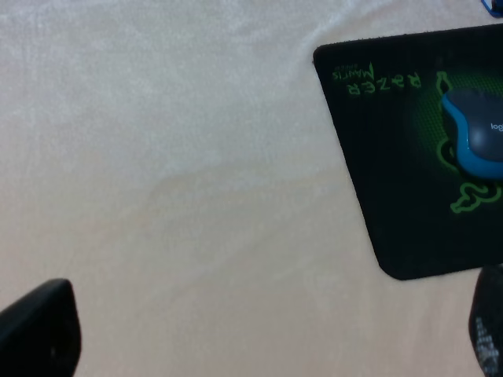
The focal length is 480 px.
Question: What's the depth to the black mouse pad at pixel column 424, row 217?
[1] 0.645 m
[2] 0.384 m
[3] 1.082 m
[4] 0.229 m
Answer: 2

